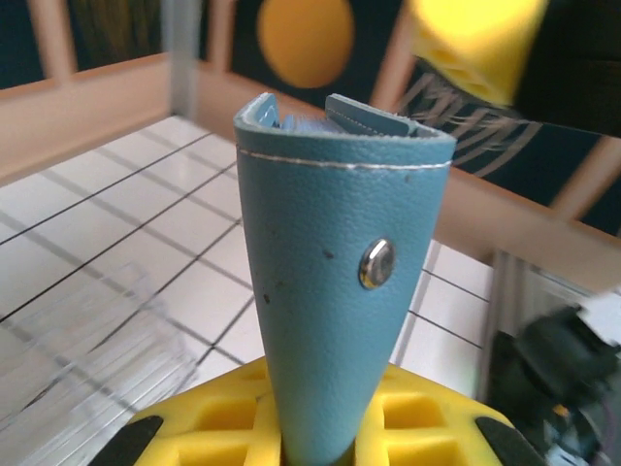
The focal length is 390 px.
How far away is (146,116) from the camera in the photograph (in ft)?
2.631

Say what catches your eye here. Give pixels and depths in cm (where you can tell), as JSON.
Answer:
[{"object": "clear plastic tray", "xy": [88, 340]}, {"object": "metal snap", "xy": [377, 265], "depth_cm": 4.9}]

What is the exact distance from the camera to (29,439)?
334 mm

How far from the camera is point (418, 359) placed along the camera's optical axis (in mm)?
491

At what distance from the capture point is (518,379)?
428 millimetres

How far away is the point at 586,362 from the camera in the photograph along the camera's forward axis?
1.182ft

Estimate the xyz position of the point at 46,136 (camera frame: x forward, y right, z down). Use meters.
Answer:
(0.622, -0.430, -0.162)

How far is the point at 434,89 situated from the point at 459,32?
1.863 feet

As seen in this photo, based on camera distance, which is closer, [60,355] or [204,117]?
[60,355]

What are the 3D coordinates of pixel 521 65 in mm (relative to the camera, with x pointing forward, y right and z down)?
(137, 77, -61)

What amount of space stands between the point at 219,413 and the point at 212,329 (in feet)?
1.347

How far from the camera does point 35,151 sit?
0.617 meters

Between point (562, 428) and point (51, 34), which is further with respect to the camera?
point (51, 34)

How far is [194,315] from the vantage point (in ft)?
1.527

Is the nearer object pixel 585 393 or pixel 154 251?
pixel 585 393

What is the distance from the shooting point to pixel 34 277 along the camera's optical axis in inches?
17.79

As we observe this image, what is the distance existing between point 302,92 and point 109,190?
15.29 inches

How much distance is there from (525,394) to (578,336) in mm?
95
